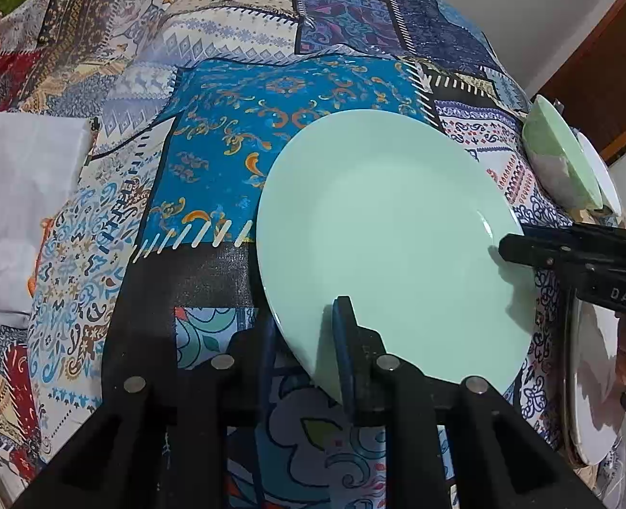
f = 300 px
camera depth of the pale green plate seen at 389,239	6 inches
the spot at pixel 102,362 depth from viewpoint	4 inches
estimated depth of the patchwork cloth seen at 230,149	6 inches
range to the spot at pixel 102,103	12 inches
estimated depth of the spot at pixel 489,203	7 inches
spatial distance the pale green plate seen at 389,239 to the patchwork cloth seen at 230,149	4 inches
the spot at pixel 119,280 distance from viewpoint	5 inches
